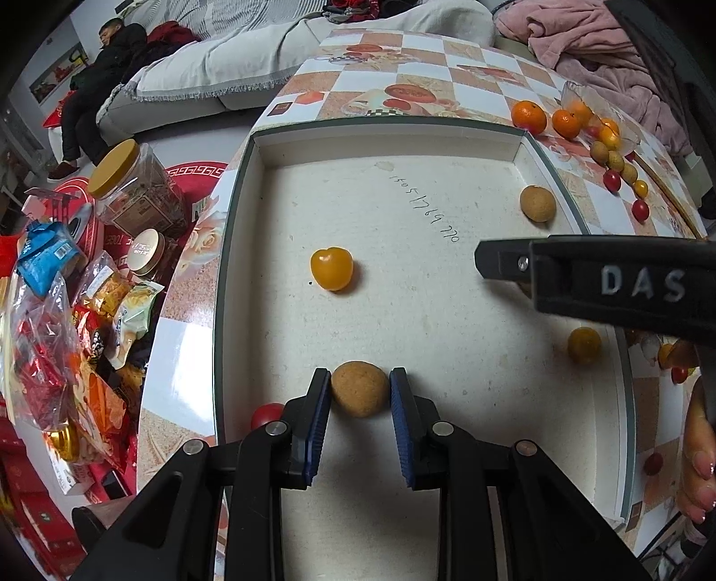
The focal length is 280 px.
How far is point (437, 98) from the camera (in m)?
0.220
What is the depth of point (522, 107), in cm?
18.3
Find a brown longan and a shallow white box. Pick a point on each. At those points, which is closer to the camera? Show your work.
Brown longan: at (360, 389), depth ≈ 10.7 cm
Shallow white box: at (251, 214), depth ≈ 15.5 cm
Comparison: 10.7 < 15.5
Answer: brown longan
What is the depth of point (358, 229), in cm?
15.8
